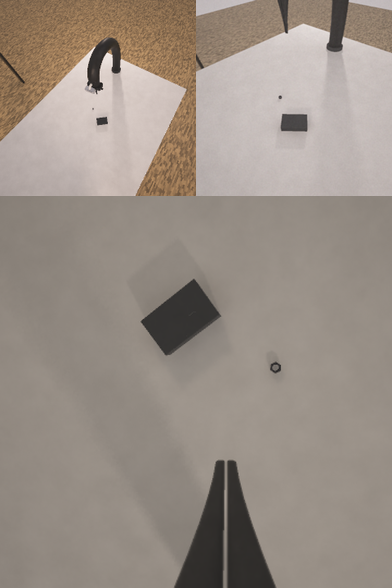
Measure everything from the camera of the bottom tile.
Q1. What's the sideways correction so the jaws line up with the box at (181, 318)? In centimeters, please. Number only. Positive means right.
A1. -6

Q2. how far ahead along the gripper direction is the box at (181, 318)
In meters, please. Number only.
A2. 0.24

